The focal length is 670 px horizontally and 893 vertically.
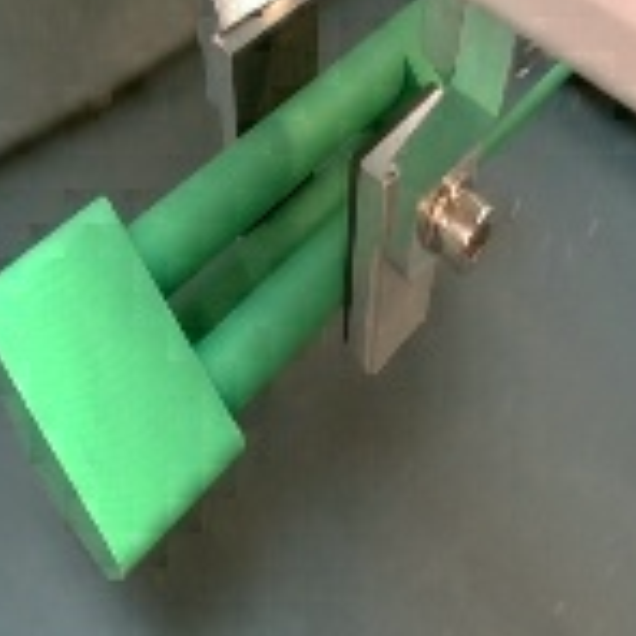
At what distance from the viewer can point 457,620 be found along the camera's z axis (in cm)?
14.9

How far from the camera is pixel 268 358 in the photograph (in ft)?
0.417

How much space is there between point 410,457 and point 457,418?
17mm

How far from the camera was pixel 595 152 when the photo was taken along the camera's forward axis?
23.9cm

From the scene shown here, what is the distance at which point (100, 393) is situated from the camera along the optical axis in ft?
0.346

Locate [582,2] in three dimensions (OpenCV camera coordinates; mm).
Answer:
(26, -23, 68)

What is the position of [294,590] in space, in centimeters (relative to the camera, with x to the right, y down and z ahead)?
(-0.5, 4.7, 14.9)

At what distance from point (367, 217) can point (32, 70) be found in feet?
0.458

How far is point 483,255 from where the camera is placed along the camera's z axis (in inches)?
8.23

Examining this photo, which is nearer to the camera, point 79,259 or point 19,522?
point 79,259

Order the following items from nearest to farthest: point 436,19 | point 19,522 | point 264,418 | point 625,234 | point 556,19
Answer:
point 556,19
point 436,19
point 19,522
point 264,418
point 625,234

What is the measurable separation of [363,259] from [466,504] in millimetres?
64

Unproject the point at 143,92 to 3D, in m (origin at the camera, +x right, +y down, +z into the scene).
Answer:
(-0.061, -0.059, 0.237)

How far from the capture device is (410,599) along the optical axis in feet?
0.494

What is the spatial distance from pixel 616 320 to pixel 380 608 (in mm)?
102

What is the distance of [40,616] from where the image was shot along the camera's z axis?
141 mm

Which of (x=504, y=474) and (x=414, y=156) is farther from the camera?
(x=504, y=474)

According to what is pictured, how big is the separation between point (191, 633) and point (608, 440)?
0.113m

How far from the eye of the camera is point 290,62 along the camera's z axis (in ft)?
0.477

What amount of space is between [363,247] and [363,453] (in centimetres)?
5.7

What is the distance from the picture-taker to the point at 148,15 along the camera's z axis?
23.2 centimetres

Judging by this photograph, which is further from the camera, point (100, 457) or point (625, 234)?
point (625, 234)

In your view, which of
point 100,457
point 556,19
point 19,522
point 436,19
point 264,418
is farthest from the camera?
point 264,418
